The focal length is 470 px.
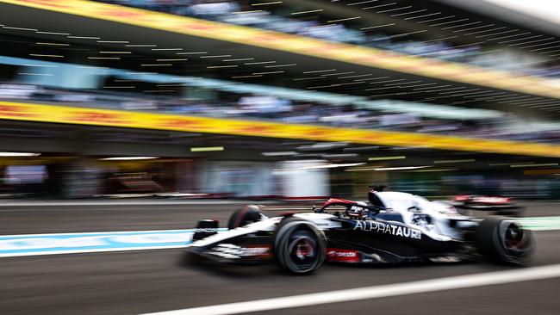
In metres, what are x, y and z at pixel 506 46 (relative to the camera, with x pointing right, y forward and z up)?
(13.90, 28.95, 6.80)

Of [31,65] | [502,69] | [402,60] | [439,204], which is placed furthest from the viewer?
[502,69]

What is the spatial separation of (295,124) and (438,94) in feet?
37.8

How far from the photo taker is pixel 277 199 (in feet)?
51.2

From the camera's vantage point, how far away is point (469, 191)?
77.2 feet

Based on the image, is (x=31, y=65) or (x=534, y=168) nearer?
(x=31, y=65)

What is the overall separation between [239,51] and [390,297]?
1436 cm

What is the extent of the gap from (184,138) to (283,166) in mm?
3618

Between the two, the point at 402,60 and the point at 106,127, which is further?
the point at 402,60

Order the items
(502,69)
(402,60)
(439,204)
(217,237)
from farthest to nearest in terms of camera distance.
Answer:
1. (502,69)
2. (402,60)
3. (439,204)
4. (217,237)

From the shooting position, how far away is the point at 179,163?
56.3ft

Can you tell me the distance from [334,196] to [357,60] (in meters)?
6.59

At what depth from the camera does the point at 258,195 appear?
16594 mm

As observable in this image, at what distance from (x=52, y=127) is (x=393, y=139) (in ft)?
44.7

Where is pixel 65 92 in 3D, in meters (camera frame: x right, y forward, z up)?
(-6.14, 13.46, 1.86)

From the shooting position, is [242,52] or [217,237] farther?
[242,52]

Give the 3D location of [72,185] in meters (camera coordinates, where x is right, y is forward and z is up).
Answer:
(-6.08, 13.83, -0.82)

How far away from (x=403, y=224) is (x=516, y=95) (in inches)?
1018

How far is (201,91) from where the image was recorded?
667 inches

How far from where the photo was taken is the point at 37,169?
1364 centimetres

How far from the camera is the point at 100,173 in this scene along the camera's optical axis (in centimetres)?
1512

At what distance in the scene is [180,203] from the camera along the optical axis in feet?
42.4

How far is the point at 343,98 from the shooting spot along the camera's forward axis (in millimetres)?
22016
